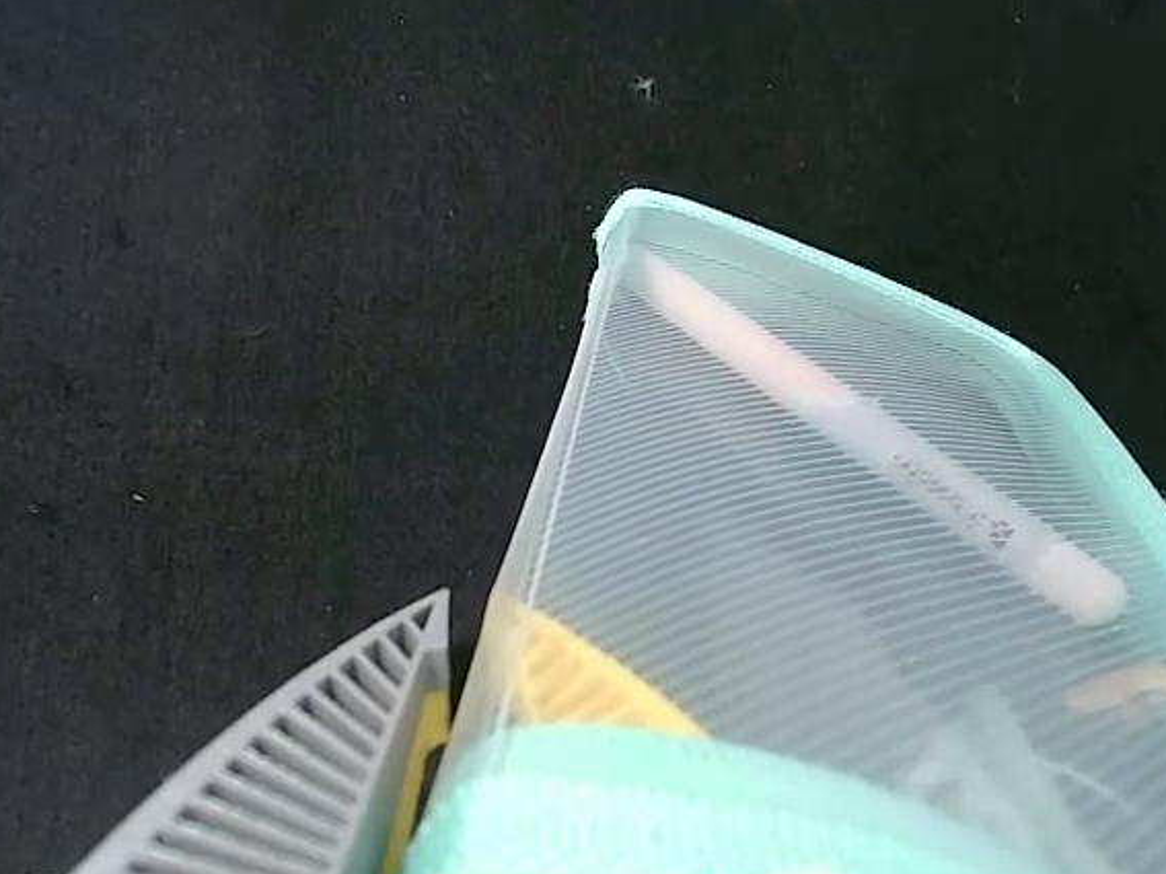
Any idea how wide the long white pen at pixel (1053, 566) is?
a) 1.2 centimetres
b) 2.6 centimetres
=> a
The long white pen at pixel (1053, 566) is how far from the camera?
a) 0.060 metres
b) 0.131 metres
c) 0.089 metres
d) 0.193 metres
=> d
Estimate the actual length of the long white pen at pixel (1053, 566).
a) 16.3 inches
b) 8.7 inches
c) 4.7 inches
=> c
